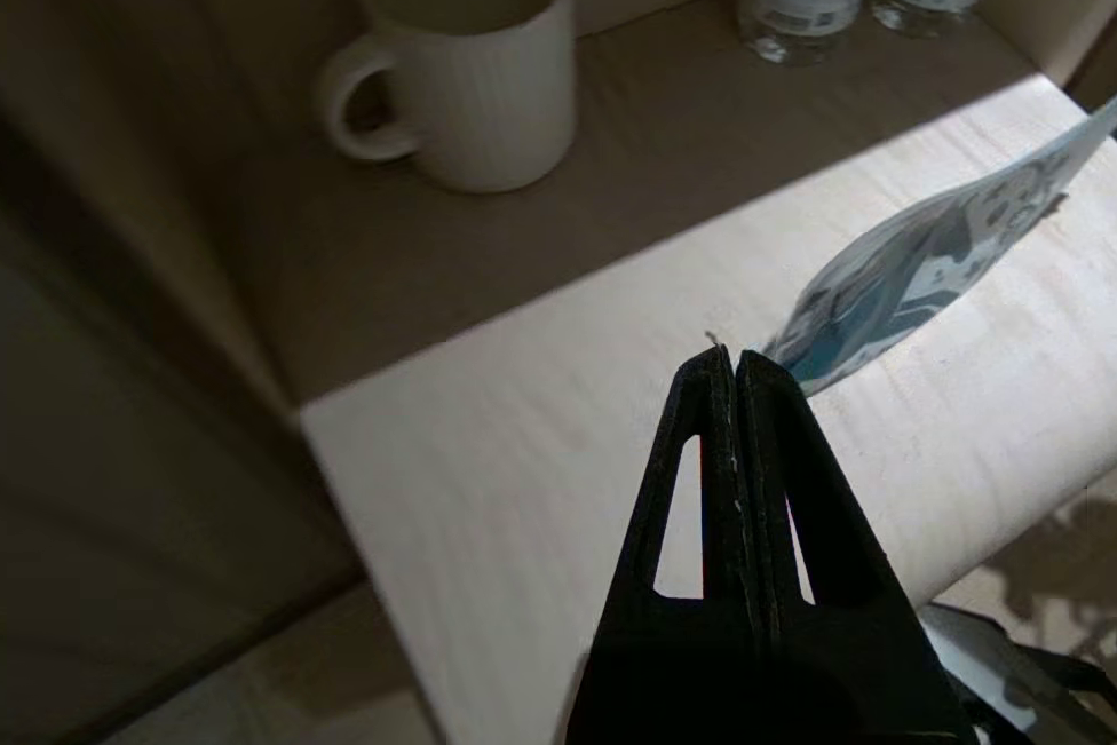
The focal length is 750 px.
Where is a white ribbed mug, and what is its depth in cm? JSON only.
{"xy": [465, 46], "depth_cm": 28.7}
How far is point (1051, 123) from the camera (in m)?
0.433
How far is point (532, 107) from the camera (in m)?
0.333
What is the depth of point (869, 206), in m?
0.395
